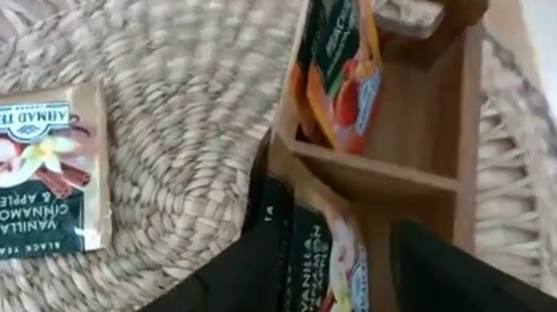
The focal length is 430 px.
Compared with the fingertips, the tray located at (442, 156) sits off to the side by 2 inches right.
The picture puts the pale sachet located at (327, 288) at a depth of 6 inches.
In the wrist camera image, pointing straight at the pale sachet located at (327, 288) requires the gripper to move down.
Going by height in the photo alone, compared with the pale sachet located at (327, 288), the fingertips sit higher.
